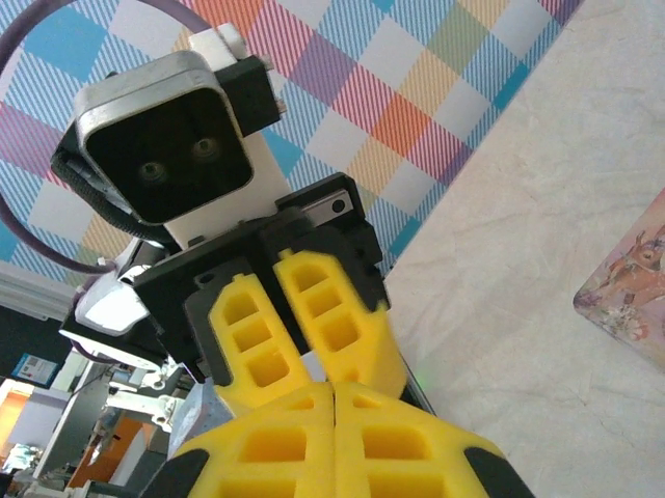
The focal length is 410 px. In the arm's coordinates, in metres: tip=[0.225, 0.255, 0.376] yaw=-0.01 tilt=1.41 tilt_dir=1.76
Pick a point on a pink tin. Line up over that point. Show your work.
Pink tin: at (634, 285)
Going straight down, the gripper lands: right of the picture
Offset right in the picture ≈ 0.029 m (as if seen from straight overhead; perspective puts the point's pixel left of the landing spot)
Offset up in the picture ≈ 0.176 m
Picture right, in the arm's axes = (cos(yaw), sin(yaw)) = (cos(-0.01), sin(-0.01)) = (1.000, -0.010)
Picture up, in the arm's axes = (-sin(yaw), cos(yaw)) = (0.010, 1.000)
Move = offset right × picture right + offset up × picture up = 0.029 × (1.000, -0.010) + 0.176 × (0.010, 1.000) = (0.031, 0.176) m
Goal = tip + move = (0.225, 0.255) + (0.031, 0.176) = (0.256, 0.431) m
Distance to move = √(0.031² + 0.176²) = 0.179 m
Lined up to begin with (within 0.02 m)? 0.179 ≥ 0.02, so no
